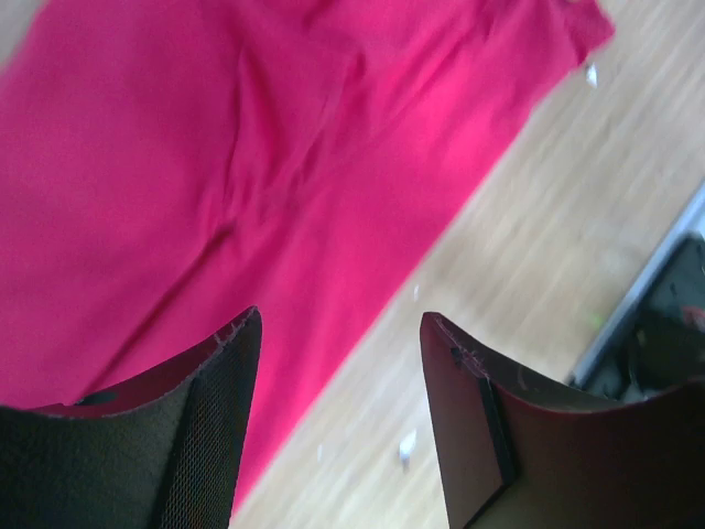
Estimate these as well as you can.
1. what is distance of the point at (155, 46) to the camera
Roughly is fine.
about 183 mm
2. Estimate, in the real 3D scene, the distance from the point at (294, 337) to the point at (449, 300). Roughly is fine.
about 103 mm
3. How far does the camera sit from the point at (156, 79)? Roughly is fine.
about 186 mm
